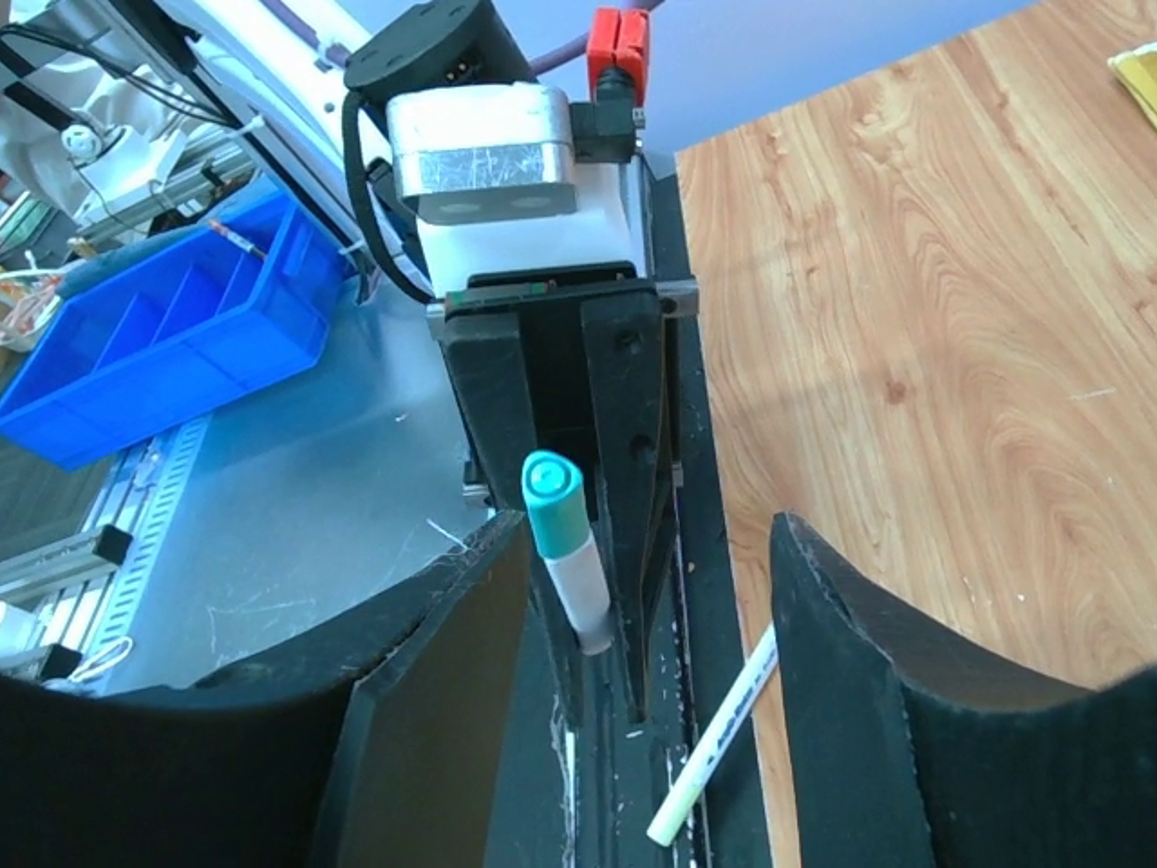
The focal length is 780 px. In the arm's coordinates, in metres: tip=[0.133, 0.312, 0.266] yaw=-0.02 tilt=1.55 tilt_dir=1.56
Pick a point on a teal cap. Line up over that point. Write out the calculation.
Teal cap: at (552, 478)
Where the gripper would land: (881, 821)
Offset right in the image ≈ -0.020 m
Offset up in the image ≈ 0.014 m
Image right, in the arm's axes = (cos(yaw), sin(yaw)) = (cos(-0.02), sin(-0.02)) = (1.000, -0.020)
Image up, in the arm's axes = (-sin(yaw), cos(yaw)) = (0.020, 1.000)
Move = offset right * image right + offset up * image up = -0.020 * (1.000, -0.020) + 0.014 * (0.020, 1.000) = (-0.020, 0.014) m
Target = tip + move = (0.133, 0.312) + (-0.020, 0.014) = (0.113, 0.326) m
Distance to move = sqrt((-0.020)^2 + 0.014^2) = 0.024 m
Lined up before the move (within 0.02 m)? 0.024 >= 0.02, so no
